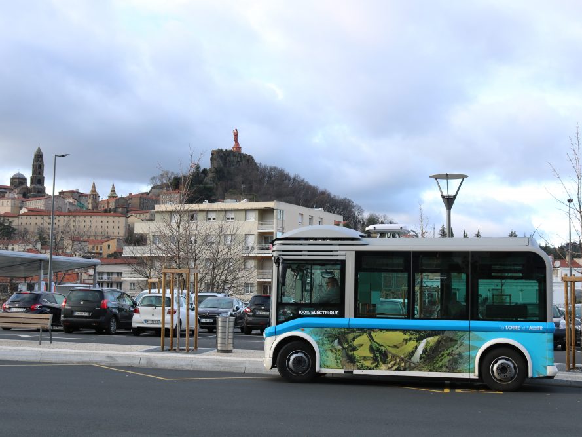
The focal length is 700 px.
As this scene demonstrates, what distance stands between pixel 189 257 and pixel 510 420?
36953 mm

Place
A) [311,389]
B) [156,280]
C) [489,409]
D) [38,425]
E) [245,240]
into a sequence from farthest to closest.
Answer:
[245,240]
[156,280]
[311,389]
[489,409]
[38,425]

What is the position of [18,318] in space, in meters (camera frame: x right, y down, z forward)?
(-6.89, 2.51, 17.52)

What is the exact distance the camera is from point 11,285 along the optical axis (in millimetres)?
58718

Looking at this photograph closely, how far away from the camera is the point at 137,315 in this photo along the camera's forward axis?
79.7ft

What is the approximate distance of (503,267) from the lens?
40.6ft

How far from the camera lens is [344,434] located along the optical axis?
26.4ft

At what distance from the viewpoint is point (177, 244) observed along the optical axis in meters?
42.8

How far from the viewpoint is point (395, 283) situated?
1273 centimetres

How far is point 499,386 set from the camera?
40.2ft

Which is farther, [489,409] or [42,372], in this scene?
[42,372]

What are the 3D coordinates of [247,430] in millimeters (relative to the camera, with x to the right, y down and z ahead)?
(-504, 2474, 8113)

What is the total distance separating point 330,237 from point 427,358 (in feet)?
9.19

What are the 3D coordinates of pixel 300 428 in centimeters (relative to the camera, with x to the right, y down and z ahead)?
(11, 251, 831)

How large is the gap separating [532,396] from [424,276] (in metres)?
2.70

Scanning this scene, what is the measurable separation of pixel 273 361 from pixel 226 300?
15616mm

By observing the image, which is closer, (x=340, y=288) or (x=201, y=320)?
(x=340, y=288)

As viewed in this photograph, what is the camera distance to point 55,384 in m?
11.6

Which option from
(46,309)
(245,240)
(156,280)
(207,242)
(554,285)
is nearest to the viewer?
(46,309)

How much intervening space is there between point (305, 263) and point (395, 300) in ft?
5.84

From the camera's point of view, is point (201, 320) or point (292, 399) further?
point (201, 320)

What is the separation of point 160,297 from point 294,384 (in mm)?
12041

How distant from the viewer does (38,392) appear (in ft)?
35.1
